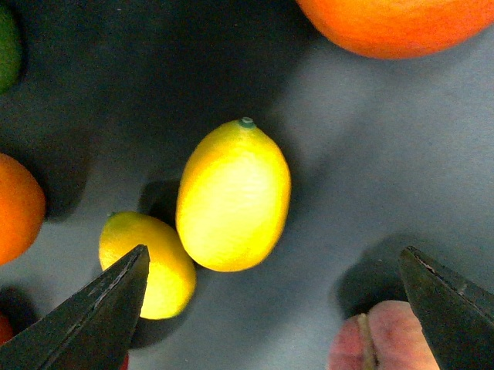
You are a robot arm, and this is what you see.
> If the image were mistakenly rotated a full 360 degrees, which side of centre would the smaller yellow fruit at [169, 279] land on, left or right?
Left
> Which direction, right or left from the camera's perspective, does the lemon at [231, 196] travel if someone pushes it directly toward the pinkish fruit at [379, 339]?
Right
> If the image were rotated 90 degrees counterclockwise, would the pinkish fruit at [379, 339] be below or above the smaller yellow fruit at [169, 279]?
Above
